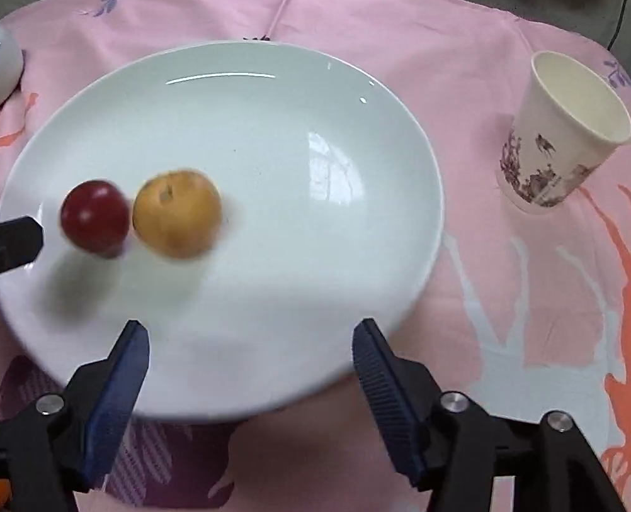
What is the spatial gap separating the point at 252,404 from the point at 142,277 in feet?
0.316

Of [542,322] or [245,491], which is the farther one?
[542,322]

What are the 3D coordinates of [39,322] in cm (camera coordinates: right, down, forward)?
(-13.4, 3.6, 15.4)

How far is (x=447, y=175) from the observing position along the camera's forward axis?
0.762ft

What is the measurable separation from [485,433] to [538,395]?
131 mm

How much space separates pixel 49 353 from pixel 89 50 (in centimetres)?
29.1

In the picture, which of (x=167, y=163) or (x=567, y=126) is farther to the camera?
(x=167, y=163)

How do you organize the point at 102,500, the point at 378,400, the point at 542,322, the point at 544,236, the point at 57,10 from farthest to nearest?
the point at 57,10 → the point at 544,236 → the point at 542,322 → the point at 102,500 → the point at 378,400

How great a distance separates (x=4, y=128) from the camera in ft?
0.800

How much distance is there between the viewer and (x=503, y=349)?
180 mm

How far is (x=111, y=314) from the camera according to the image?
17.5 cm

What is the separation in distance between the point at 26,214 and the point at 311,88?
204 millimetres

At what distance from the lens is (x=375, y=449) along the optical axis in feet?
0.520

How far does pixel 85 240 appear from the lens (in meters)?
0.167

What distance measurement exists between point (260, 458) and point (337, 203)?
0.456 feet

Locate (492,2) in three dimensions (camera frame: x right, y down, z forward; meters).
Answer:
(0.441, -0.568, 0.694)

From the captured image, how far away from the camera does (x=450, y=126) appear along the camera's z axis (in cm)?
25.3

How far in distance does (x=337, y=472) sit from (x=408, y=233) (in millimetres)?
118

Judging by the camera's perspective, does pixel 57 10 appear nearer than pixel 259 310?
No

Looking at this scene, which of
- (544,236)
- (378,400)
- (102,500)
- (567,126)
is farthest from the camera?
(544,236)

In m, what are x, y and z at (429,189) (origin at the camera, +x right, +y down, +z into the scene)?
(0.060, -0.034, 0.194)

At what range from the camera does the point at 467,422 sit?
0.239 ft

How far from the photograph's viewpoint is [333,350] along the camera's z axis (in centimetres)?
16.0
